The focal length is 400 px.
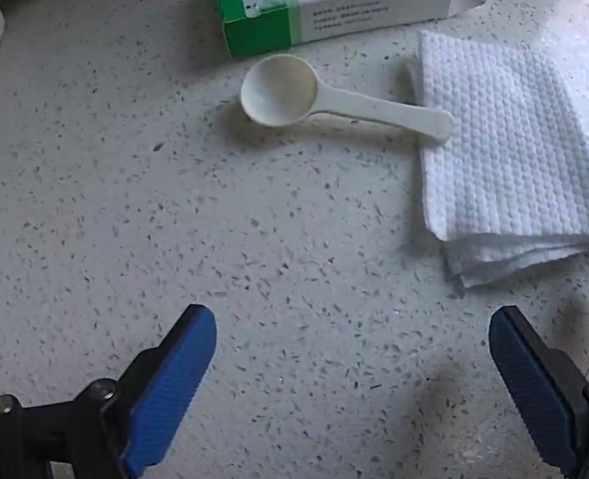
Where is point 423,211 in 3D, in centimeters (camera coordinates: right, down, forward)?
(4.4, -0.9, 12.8)

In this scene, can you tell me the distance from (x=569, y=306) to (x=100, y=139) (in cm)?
20.7

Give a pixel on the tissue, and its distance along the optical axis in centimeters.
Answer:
[509, 159], 12.8 centimeters

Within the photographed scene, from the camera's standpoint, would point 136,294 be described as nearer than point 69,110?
Yes

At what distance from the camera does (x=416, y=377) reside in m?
0.122

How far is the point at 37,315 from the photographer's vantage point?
14.0cm

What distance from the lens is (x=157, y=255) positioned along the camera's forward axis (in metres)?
0.141

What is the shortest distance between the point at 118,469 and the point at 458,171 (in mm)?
135

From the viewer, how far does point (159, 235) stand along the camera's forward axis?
143 mm

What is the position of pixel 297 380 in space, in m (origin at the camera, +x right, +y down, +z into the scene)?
(0.000, 0.047, 0.126)

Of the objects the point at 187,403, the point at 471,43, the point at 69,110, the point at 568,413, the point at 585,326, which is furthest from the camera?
the point at 69,110

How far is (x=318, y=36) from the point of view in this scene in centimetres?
15.7

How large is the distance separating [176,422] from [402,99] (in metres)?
0.142

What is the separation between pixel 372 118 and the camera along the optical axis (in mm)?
137

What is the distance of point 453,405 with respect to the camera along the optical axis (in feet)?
0.386

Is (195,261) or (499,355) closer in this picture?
(499,355)

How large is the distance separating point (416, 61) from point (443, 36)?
0.017m

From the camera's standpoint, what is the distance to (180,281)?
13.8 centimetres
